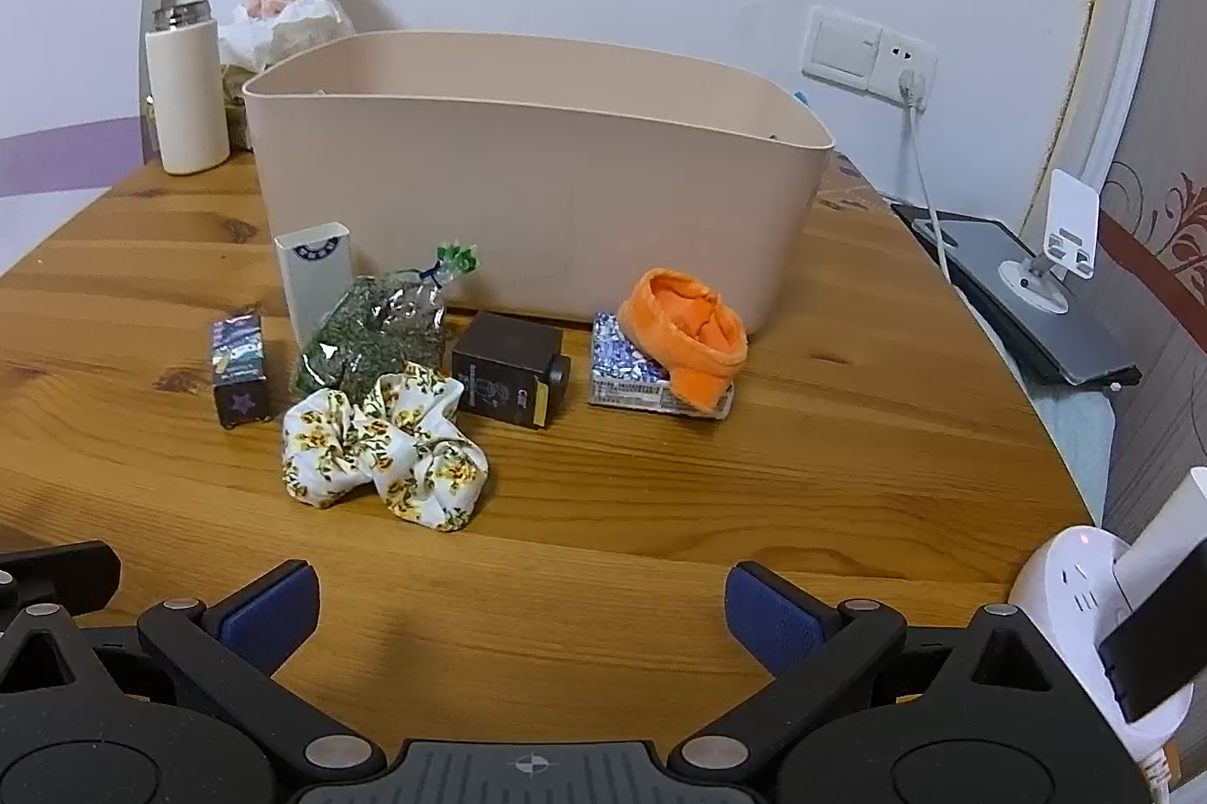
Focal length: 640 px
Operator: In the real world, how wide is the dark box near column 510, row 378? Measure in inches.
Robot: Probably around 2.0 in.
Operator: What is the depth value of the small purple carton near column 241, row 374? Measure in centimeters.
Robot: It's roughly 25.1 cm from the lens.
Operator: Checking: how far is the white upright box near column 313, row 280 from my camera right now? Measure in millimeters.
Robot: 278 mm or so.
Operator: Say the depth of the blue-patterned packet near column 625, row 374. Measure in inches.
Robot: Looks like 10.9 in.
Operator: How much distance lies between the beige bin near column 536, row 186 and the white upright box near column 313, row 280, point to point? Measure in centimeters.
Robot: Just about 11.0 cm.
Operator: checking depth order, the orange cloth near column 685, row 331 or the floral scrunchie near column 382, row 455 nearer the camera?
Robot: The floral scrunchie, it seems.
